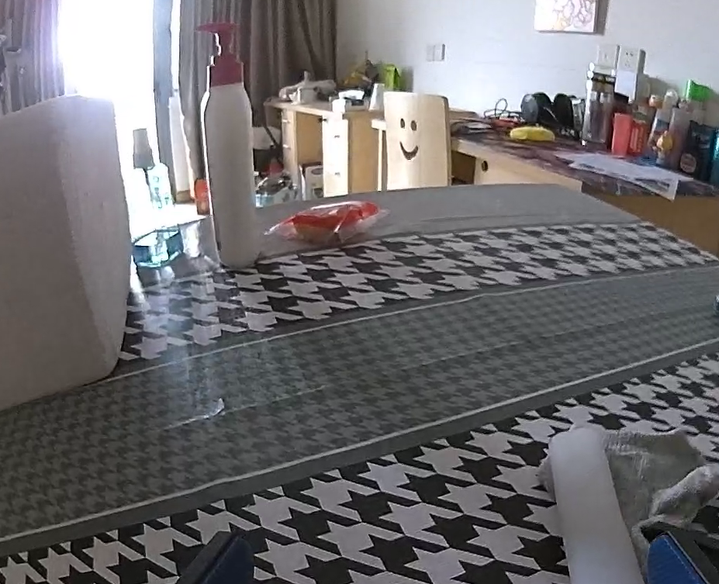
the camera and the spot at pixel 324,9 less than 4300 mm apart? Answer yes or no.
Yes.
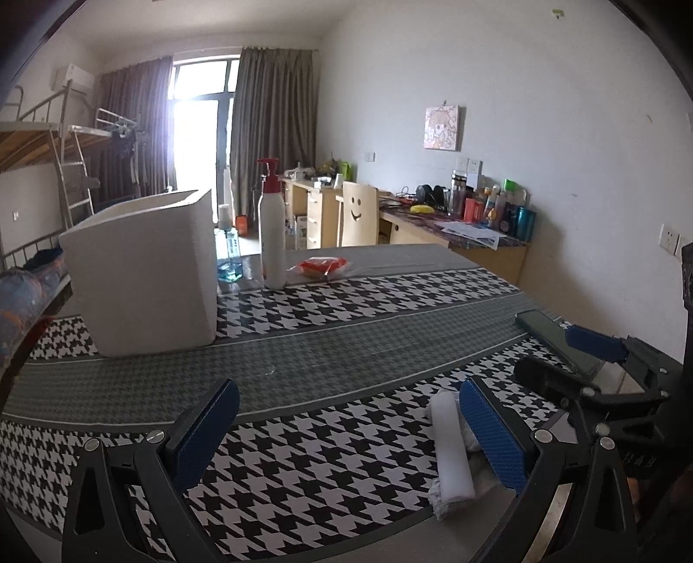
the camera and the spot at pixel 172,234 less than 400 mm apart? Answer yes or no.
Yes.
